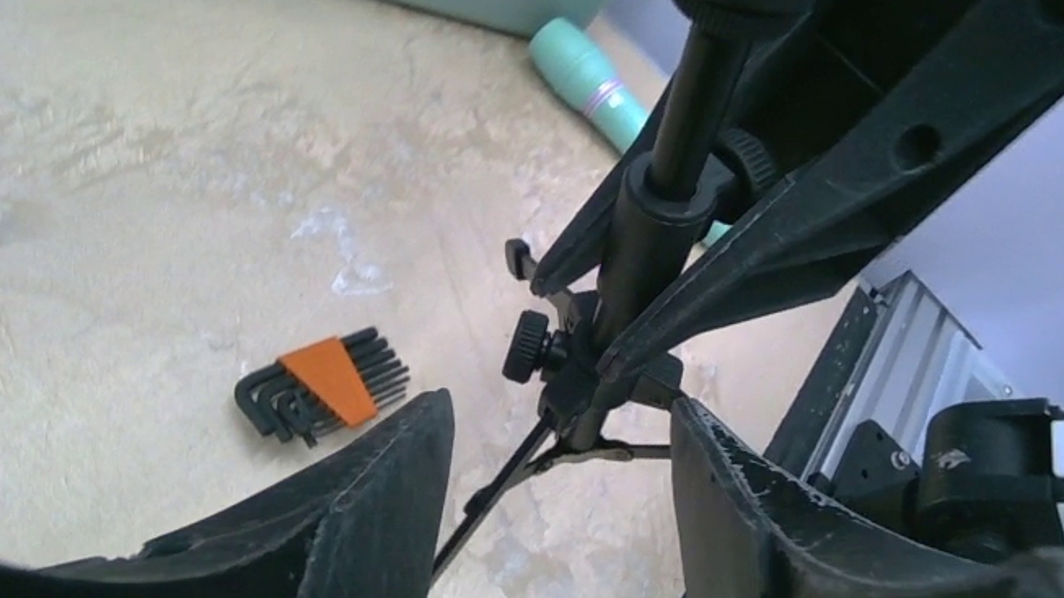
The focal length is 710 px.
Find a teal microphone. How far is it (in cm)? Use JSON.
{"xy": [574, 65], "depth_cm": 50.7}
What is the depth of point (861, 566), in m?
0.063
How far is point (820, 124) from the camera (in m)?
0.174
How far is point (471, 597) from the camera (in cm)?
32.8
